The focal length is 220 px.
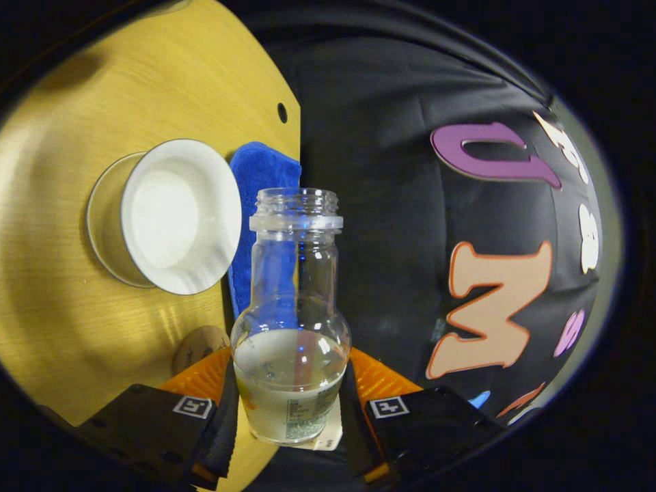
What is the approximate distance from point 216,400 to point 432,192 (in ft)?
1.599

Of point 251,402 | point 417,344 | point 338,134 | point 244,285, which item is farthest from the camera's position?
point 338,134

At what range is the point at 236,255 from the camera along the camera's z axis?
0.234m

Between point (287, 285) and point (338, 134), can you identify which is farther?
point (338, 134)

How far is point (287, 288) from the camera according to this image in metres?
0.089

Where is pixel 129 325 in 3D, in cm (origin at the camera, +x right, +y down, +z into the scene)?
(-15.3, 7.2, 10.5)

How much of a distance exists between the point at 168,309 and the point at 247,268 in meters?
0.117

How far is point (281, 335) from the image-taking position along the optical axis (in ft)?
0.278

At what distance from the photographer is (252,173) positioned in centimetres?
26.0

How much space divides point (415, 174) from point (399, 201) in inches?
3.24

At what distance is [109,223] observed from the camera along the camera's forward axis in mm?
82

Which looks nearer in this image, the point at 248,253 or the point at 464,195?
the point at 248,253

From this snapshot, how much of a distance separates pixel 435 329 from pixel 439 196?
0.308 meters

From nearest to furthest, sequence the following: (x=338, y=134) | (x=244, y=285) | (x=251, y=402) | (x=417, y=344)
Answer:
(x=251, y=402) → (x=244, y=285) → (x=417, y=344) → (x=338, y=134)

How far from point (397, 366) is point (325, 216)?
46.6 centimetres

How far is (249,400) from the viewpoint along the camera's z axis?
8.3cm

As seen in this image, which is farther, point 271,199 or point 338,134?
point 338,134

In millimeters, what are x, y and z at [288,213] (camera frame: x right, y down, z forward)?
(-16, -15, 86)

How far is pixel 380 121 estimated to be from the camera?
41.9 centimetres

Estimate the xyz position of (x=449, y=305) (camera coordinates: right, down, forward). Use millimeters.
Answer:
(255, 132, 380)

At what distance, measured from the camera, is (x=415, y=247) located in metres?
0.413

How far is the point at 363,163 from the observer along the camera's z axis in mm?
463

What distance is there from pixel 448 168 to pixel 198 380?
54.3 centimetres
